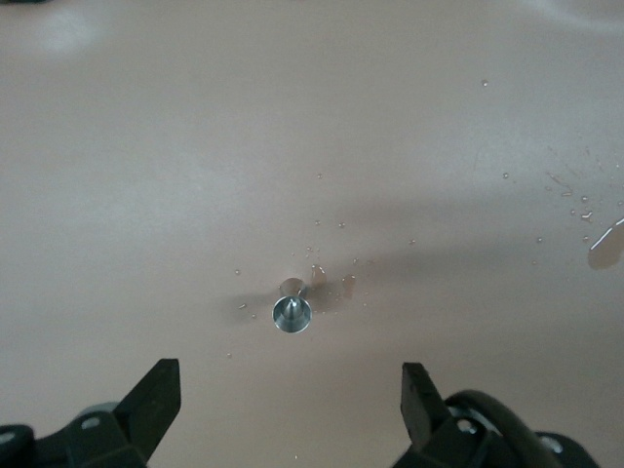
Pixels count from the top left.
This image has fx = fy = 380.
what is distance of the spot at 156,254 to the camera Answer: roughly 56.7 cm
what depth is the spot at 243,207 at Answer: roughly 56.6 cm
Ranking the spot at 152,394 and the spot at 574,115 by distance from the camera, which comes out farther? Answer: the spot at 574,115
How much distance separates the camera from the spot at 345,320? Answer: roughly 59.0 cm
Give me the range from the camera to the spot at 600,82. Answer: roughly 57.3 cm
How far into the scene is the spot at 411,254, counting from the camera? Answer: roughly 58.5 cm
